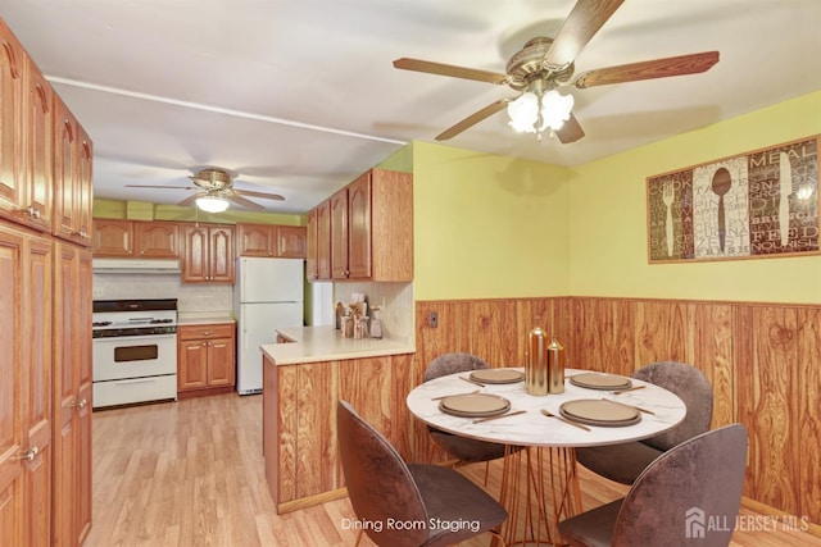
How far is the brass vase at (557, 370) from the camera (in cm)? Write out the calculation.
Opposite edges: (555, 339), (556, 394)
Physical span ≈ 25.6 cm
Span in the image = sqrt((556 - 555)^2 + (394 - 339)^2) = 55 px
Focal length ≈ 380 px
Distance from the camera = focal length * physical span / span in the image = 380 * 25.6 / 55 = 176.9 cm
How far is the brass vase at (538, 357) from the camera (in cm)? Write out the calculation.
Opposite edges: (537, 327), (537, 396)
Physical span ≈ 31.8 cm
Span in the image = 396 - 327 = 69 px
Distance from the camera = focal length * physical span / span in the image = 380 * 31.8 / 69 = 175.1 cm
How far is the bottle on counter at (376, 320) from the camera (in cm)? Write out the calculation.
Opposite edges: (376, 306), (376, 338)
Physical span ≈ 26.0 cm
Span in the image = 338 - 306 = 32 px
Distance from the camera = focal length * physical span / span in the image = 380 * 26.0 / 32 = 308.8 cm
